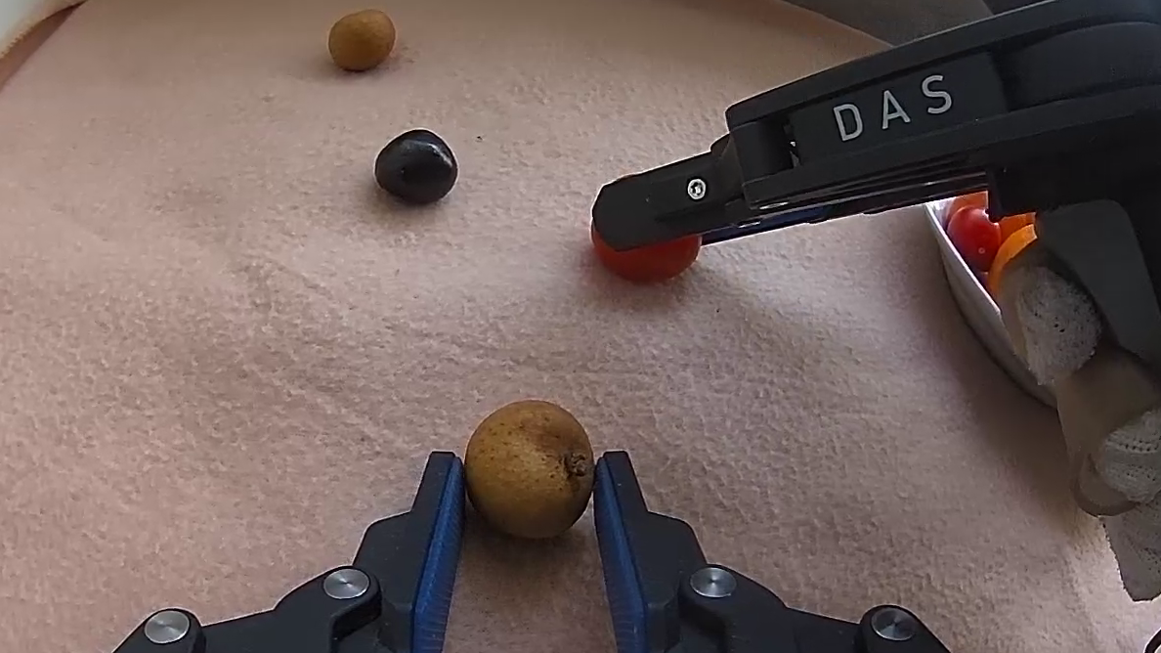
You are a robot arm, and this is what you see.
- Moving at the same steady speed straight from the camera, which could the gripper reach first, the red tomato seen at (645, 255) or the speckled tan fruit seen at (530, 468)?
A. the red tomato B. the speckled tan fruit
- B
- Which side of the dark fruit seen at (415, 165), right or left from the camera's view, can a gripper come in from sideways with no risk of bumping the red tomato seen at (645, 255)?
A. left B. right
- A
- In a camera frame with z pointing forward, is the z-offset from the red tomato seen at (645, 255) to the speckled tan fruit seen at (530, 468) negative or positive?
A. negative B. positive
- A
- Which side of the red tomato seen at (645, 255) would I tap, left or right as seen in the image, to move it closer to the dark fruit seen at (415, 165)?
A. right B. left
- A
